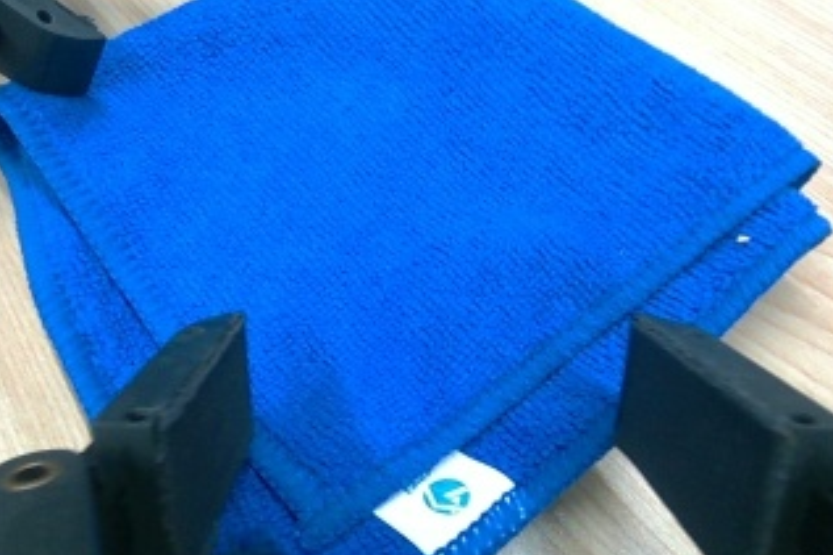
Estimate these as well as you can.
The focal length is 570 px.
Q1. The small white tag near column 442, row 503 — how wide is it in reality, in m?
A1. ~0.01 metres

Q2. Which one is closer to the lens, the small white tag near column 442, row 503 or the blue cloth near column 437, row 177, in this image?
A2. the small white tag

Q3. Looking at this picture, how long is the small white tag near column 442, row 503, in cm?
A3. ~2 centimetres

